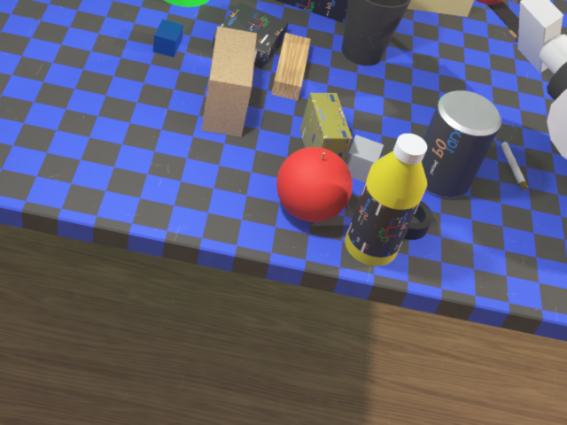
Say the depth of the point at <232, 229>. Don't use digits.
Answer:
Nine hundred sixty millimetres.
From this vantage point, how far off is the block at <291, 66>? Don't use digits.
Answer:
One thousand one hundred thirty millimetres.
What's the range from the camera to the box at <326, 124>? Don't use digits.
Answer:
One thousand nine millimetres.
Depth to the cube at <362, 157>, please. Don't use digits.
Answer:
One thousand twenty-four millimetres.
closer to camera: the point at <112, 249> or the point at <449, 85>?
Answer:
The point at <449, 85>.
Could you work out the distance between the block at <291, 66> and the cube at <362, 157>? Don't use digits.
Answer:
One hundred eighty-one millimetres.
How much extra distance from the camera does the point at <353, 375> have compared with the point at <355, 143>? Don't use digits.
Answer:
Six hundred sixty-six millimetres.
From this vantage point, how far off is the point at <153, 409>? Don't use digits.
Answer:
One thousand five hundred seventy-seven millimetres.
